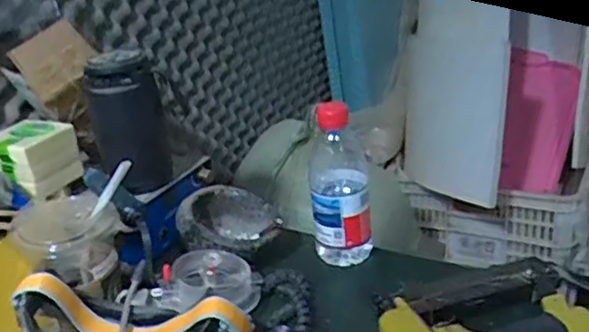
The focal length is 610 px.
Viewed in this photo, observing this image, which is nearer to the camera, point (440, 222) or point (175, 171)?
point (175, 171)

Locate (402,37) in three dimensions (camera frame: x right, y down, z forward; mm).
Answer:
(331, -394, 1877)

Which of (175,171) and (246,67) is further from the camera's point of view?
(246,67)

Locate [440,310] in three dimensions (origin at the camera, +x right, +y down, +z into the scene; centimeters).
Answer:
(13.3, 13.1, 55.6)

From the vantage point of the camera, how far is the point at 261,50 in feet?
4.231

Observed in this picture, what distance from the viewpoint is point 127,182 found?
2.215ft

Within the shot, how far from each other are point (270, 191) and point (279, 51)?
38.1cm

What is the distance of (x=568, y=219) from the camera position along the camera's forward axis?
120.3cm

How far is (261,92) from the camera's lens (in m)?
1.312

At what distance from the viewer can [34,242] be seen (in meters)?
0.558

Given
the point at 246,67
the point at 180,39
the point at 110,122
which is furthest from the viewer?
the point at 246,67

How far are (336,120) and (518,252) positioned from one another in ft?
2.896

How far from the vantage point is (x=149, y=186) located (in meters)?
0.695

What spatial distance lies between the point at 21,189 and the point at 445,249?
40.74 inches

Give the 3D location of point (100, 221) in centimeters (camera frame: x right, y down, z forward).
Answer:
(-19.4, 5.6, 61.9)

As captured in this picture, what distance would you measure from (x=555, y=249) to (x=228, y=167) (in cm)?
69.2

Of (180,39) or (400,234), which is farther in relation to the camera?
(400,234)

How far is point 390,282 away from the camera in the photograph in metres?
0.649

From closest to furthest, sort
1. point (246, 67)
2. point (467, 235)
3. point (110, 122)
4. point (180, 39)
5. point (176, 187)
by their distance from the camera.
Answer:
point (110, 122) → point (176, 187) → point (180, 39) → point (246, 67) → point (467, 235)

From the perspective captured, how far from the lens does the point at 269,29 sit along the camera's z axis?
4.369ft

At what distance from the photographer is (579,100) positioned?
1.105 meters

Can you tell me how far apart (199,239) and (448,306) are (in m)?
0.272

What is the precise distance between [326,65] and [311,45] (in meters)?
0.067
